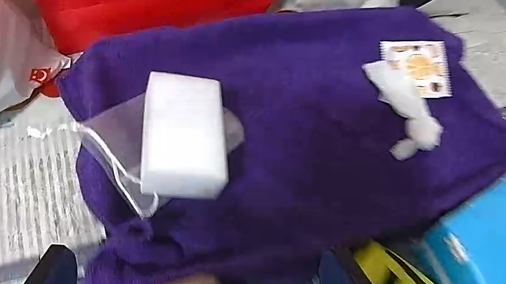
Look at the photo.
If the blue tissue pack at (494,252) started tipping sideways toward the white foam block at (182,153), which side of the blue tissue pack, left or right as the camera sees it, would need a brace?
Left.

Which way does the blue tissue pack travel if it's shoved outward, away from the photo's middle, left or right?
Right.

